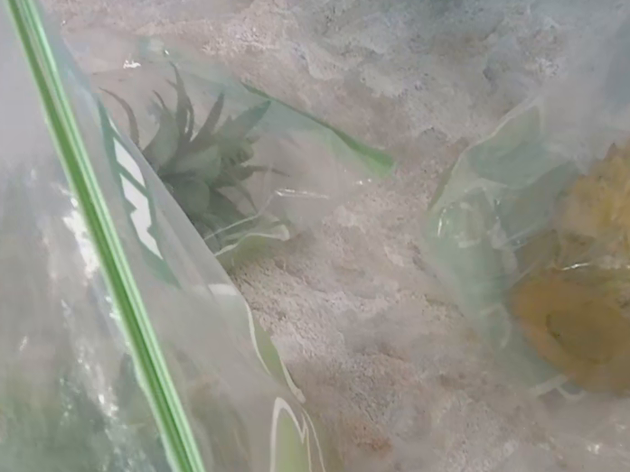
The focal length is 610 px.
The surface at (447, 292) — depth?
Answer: 0.407 m
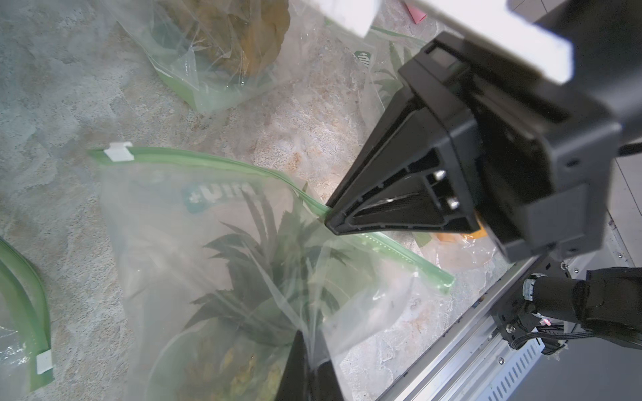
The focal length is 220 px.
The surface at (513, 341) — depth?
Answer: 0.357 m
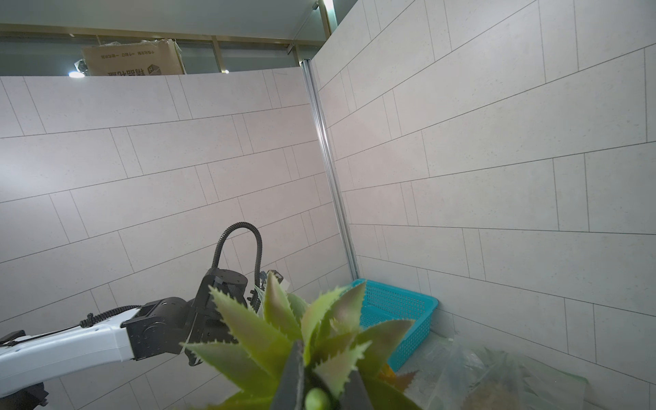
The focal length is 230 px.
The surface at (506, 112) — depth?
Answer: 0.441 m
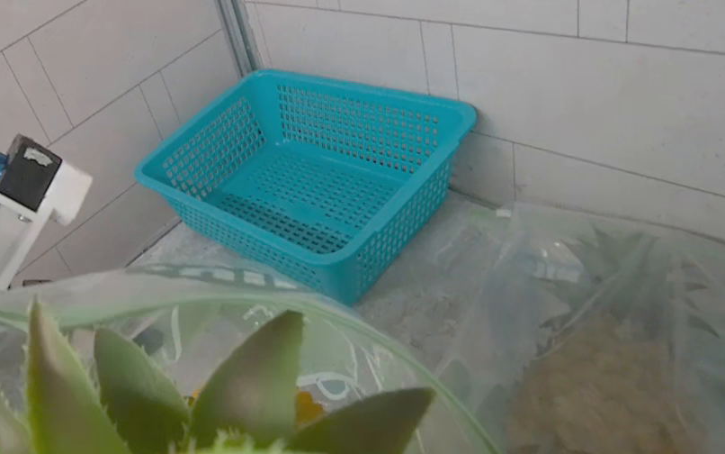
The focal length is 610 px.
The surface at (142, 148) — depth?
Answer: 0.820 m
